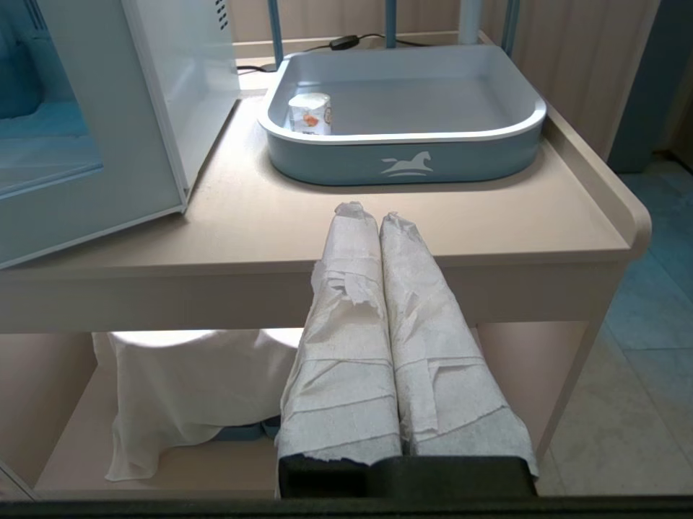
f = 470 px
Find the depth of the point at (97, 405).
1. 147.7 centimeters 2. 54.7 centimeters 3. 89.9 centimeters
3

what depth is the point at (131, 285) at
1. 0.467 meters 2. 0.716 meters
1

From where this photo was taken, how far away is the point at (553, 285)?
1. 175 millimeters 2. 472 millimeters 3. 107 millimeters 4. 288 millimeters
2

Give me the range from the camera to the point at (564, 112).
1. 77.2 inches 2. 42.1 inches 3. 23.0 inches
2

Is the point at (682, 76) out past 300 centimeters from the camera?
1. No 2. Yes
1

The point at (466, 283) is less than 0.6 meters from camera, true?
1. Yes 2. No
1

